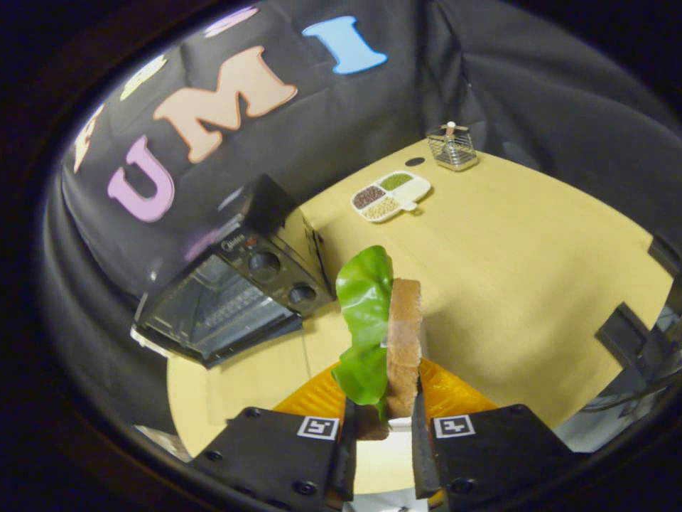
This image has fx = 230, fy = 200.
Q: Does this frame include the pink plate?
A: no
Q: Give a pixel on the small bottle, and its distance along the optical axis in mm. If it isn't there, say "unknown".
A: unknown
